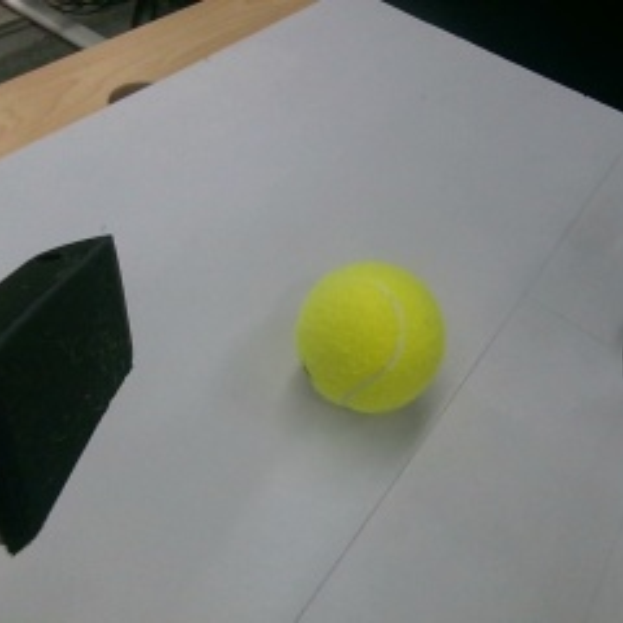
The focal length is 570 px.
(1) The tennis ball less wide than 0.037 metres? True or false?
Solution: False
